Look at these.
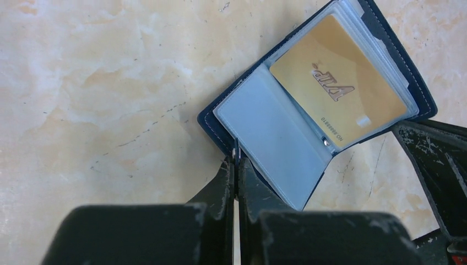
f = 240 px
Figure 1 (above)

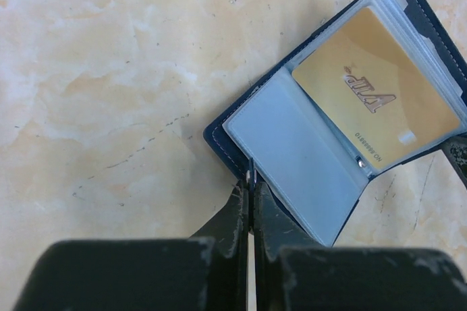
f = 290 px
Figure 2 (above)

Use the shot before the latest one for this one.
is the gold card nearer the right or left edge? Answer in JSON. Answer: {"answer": "right"}
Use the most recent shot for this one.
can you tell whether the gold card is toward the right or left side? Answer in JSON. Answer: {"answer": "right"}
